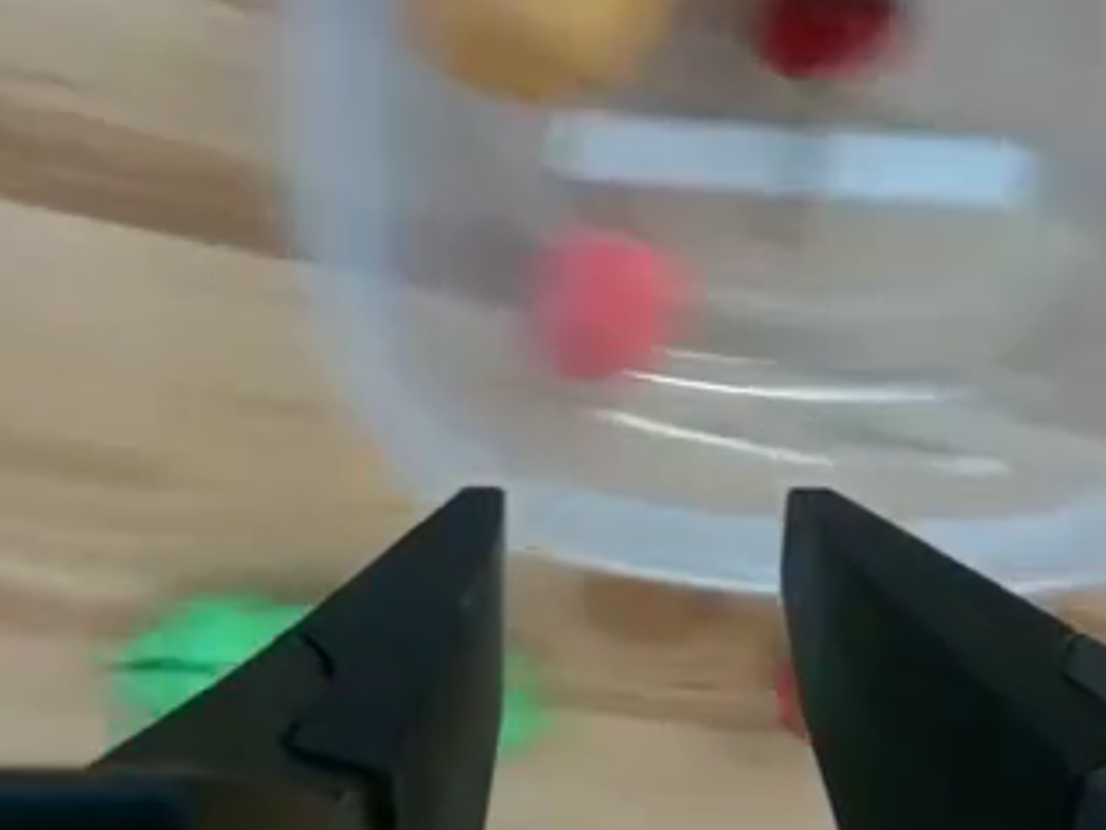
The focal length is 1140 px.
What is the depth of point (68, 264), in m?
0.210
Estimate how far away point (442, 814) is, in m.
0.076
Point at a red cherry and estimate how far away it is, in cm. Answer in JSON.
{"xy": [827, 8], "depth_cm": 18.1}
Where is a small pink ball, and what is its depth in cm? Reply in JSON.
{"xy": [603, 309], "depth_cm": 21.9}
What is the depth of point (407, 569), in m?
0.085
